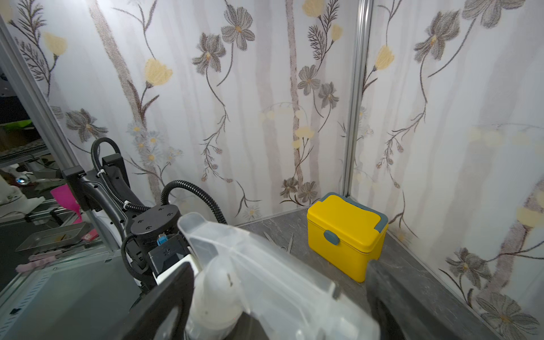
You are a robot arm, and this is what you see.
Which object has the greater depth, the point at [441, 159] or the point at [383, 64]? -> My answer is the point at [383, 64].
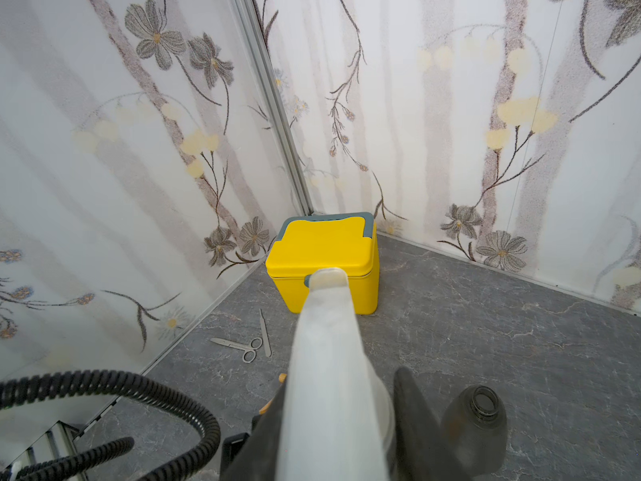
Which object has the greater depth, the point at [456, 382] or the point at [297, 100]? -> My answer is the point at [297, 100].
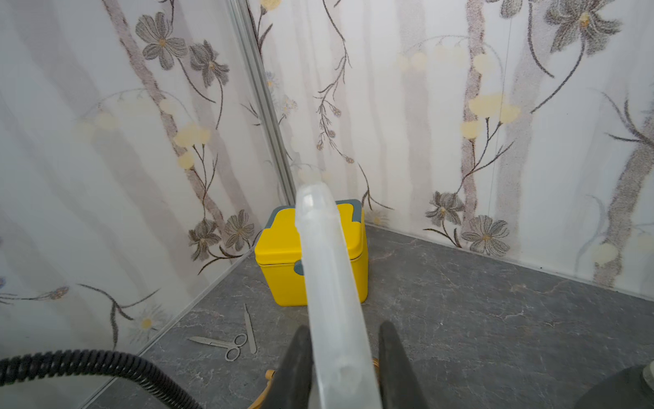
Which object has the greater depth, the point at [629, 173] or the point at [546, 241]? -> My answer is the point at [546, 241].
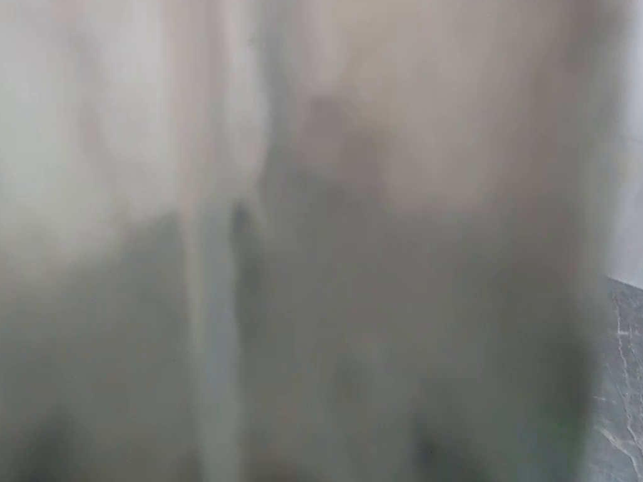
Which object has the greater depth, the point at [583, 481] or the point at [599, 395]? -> My answer is the point at [599, 395].
